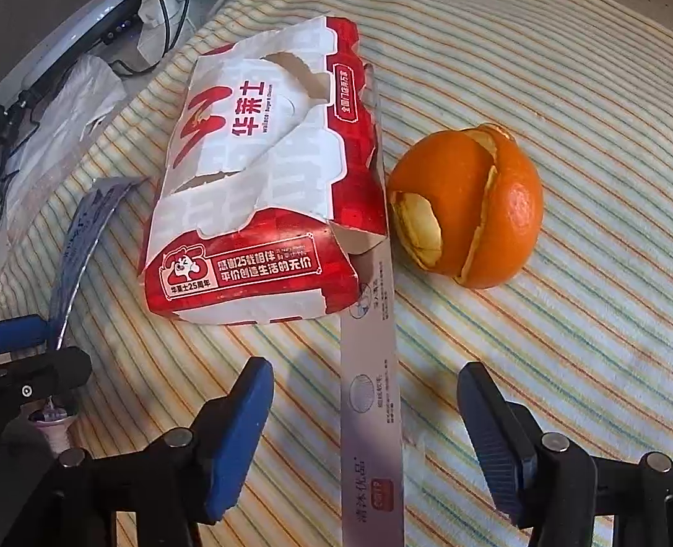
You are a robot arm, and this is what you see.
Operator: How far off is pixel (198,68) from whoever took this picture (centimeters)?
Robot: Around 17.6 cm.
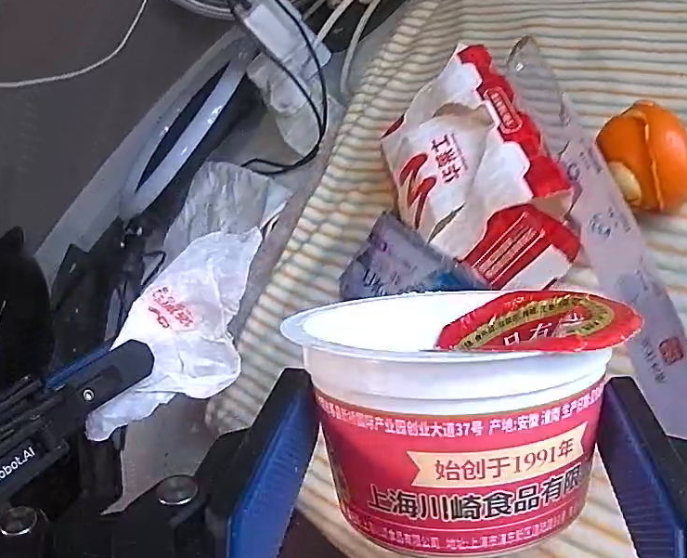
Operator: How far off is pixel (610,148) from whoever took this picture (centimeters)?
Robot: Around 22.7 cm.
